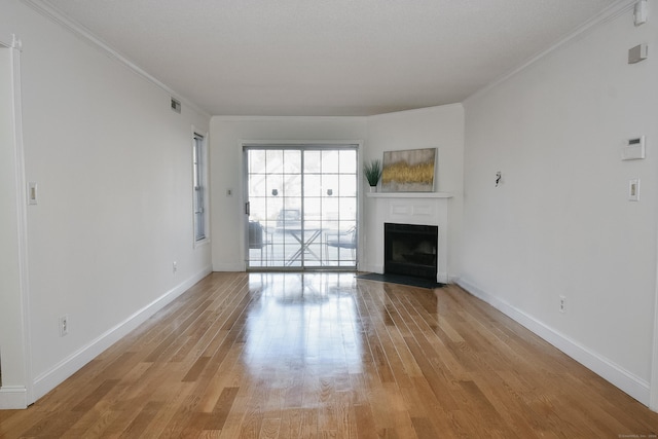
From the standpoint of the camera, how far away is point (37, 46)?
2900 mm

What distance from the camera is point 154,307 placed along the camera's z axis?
4.84 metres

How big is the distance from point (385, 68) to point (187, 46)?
1.84 meters

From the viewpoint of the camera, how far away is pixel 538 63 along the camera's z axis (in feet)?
13.5

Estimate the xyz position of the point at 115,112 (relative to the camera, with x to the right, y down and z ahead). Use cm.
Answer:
(-186, -93, 402)

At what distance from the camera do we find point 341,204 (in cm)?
742

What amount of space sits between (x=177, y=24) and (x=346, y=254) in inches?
191

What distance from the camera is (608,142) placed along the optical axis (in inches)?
123

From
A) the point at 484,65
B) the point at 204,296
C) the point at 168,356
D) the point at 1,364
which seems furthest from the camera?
the point at 204,296

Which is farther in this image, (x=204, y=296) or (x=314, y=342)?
(x=204, y=296)

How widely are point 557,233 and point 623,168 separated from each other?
91cm

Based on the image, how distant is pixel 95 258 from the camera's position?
3623mm

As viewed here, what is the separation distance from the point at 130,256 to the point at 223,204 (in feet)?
10.4

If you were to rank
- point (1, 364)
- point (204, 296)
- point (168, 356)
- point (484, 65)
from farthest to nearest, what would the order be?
point (204, 296)
point (484, 65)
point (168, 356)
point (1, 364)

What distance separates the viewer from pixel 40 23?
293 cm

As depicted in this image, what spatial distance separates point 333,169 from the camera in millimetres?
7395

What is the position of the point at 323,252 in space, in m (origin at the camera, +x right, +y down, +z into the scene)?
(-0.09, 0.54, 7.52)

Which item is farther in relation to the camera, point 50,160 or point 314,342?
point 314,342

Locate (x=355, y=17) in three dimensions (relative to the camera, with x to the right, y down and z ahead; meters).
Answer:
(0.18, -1.40, 3.19)

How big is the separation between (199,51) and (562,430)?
3.80 m

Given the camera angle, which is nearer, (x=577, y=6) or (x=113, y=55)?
(x=577, y=6)

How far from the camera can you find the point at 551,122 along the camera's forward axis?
388 centimetres

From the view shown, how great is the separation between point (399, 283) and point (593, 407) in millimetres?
3799
